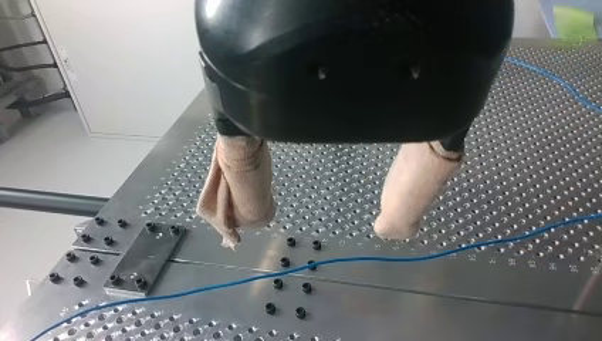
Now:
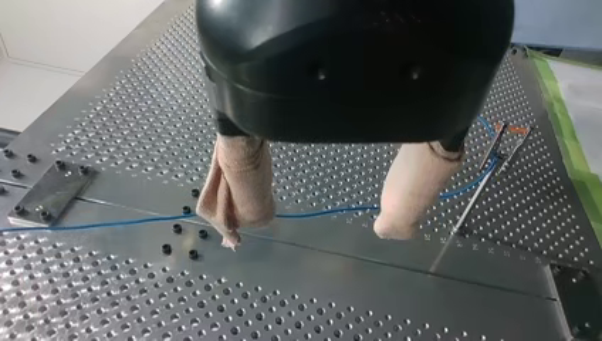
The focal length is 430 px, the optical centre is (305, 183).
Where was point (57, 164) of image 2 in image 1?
[148, 226]
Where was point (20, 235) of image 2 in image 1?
[117, 307]
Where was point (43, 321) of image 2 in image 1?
out of view
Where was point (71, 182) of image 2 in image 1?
[163, 244]
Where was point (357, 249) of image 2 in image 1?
[490, 291]
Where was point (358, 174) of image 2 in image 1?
[469, 201]
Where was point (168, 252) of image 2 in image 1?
[272, 312]
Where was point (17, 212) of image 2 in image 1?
[113, 282]
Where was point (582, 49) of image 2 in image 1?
out of view
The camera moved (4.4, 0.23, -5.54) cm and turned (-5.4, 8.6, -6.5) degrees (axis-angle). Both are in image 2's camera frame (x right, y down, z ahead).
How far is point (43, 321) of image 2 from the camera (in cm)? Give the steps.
Same point in image 1: out of view, so can't triangulate
Depth ≈ 40.2 cm
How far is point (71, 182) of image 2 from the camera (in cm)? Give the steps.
Same point in image 1: (163, 244)
Lens distortion: small
With the camera's turn undone = (163, 244) rotated by (5.4, -8.6, 6.5) degrees = (84, 185)
Shift in x = 84 − 71 = 13 px
Pixels from centre = 84 − 305 = -221 px
Depth = (focal length × move right − pixels from centre × move ahead) ÷ shift = (430 × 4.4 − (-221) × (-5.54)) ÷ 13 = (1892 − 1224.34) ÷ 13 = 667.66 ÷ 13 = 51.4 cm
